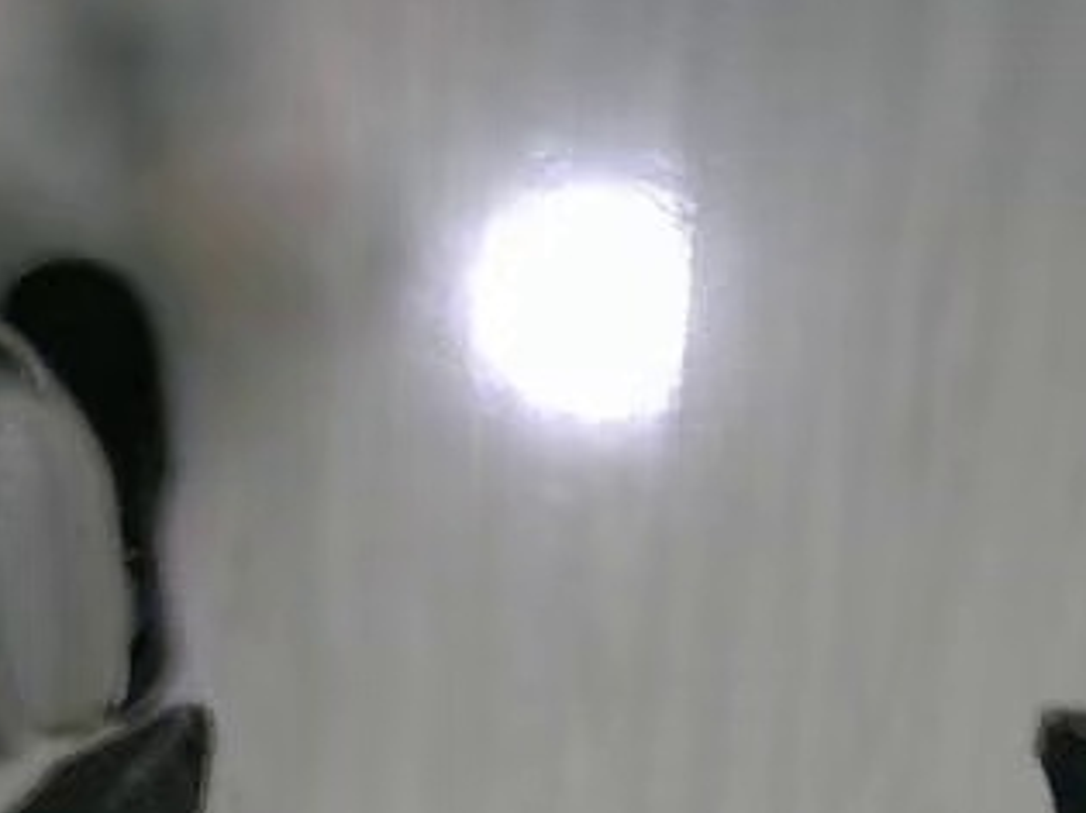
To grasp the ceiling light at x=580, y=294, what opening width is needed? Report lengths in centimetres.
9.4cm

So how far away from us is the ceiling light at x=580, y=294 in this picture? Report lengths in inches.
22.6in

